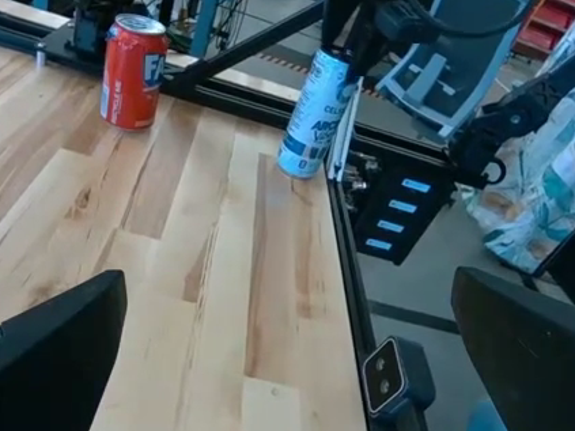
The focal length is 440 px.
Q: If the image is split into two equal columns numbered 0 and 1 from the right, which holds the red can at (135, 71), column 1 or column 0?
A. column 1
B. column 0
A: A. column 1
Q: To line the slim white-and-blue can at (316, 110) up horizontally with the red can at (135, 71) in the image, which way should it not slide, right or left?
A. right
B. left
A: A. right
